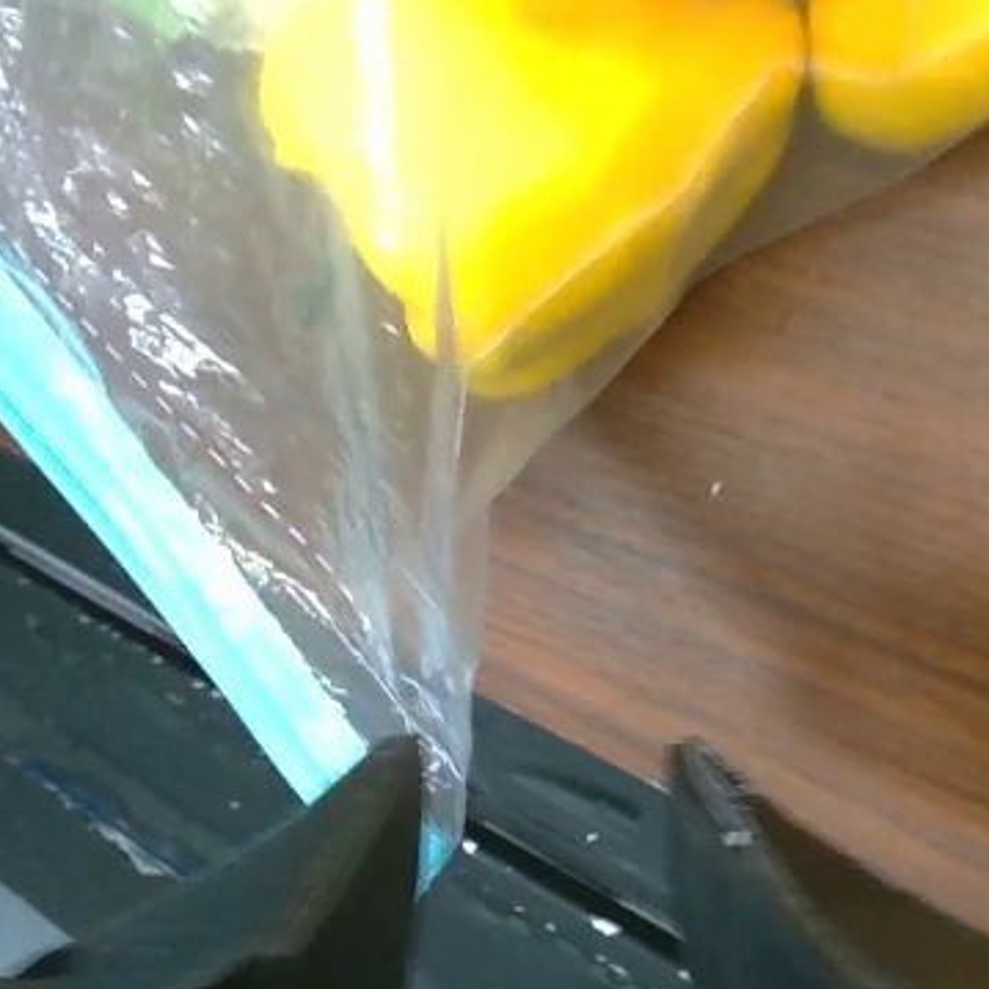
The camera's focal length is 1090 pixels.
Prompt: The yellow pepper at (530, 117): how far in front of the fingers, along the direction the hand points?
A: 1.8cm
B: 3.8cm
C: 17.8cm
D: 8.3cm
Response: D

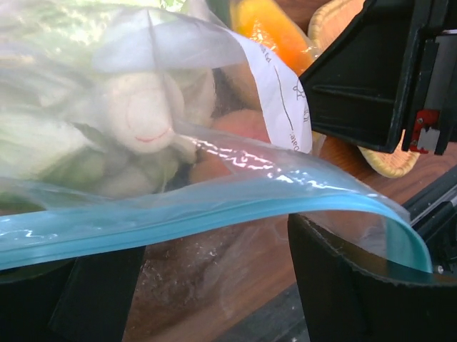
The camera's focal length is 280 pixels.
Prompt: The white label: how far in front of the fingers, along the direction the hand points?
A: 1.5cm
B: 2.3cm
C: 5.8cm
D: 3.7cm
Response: D

